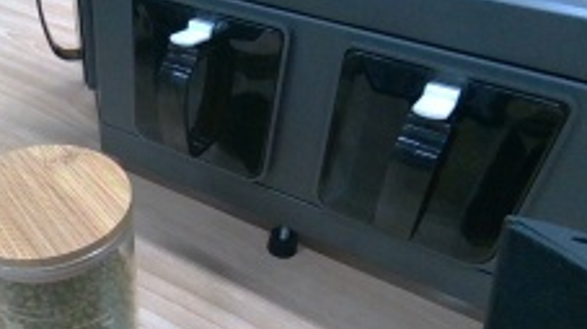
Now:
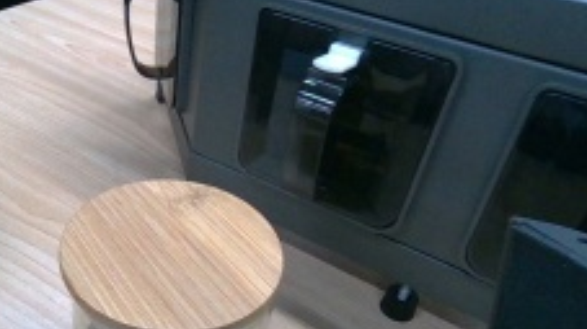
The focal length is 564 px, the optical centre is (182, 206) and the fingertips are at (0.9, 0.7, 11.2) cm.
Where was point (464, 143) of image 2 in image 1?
[303, 99]
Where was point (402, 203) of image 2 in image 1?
[265, 153]
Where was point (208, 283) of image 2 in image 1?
[64, 222]
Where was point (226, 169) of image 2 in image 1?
[129, 136]
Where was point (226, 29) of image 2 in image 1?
[108, 13]
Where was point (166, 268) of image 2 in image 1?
[33, 212]
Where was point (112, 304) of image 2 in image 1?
out of view
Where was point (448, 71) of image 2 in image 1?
[279, 38]
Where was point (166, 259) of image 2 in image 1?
[34, 206]
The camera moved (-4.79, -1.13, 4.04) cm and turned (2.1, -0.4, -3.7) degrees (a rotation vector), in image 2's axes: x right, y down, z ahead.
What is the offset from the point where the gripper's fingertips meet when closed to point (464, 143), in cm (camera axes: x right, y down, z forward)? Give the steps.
In image 1: (303, 99)
Lens distortion: small
Corrected for the turn = (303, 99) rotated by (-2.1, 0.4, 3.7) degrees = (312, 128)
Disparity in x = 312 − 464 = -152 px
Pixels from centre = 312 − 182 = 130 px
Depth = (focal length × move right − pixels from centre × move ahead) ÷ disparity = (564 × (-4.79) − 130 × 4.04) ÷ (-152) = (-2701.56 − 525.2) ÷ (-152) = -3226.76 ÷ (-152) = 21.2 cm
Right of the camera = (x − centre x) × depth ÷ focal length = (464 − 182) × 21.2 ÷ 564 = 10.6 cm
Down from the camera = (y − centre y) × depth ÷ focal length = (143 − 206) × 21.2 ÷ 564 = -2.4 cm
Offset = (right, down, depth) − fingertips = (10.6, -2.4, 21.2) − (0.9, 0.7, 11.2) = (9.7, -3.1, 10.0) cm
Between the fingers? no
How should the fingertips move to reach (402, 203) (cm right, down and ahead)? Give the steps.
In image 1: (265, 153)
Lens distortion: small
Corrected for the turn = (265, 153) rotated by (-2.1, 0.4, 3.7) degrees = (271, 179)
Disparity in x = 271 − 402 = -131 px
Pixels from centre = 271 − 182 = 89 px
Depth = (focal length × move right − pixels from centre × move ahead) ÷ disparity = (564 × (-4.79) − 89 × 4.04) ÷ (-131) = (-2701.56 − 359.56) ÷ (-131) = -3061.12 ÷ (-131) = 23.4 cm
Right of the camera = (x − centre x) × depth ÷ focal length = (402 − 182) × 23.4 ÷ 564 = 9.1 cm
Down from the camera = (y − centre y) × depth ÷ focal length = (203 − 206) × 23.4 ÷ 564 = -0.1 cm
Offset = (right, down, depth) − fingertips = (9.1, -0.1, 23.4) − (0.9, 0.7, 11.2) = (8.2, -0.8, 12.2) cm
Between the fingers? no
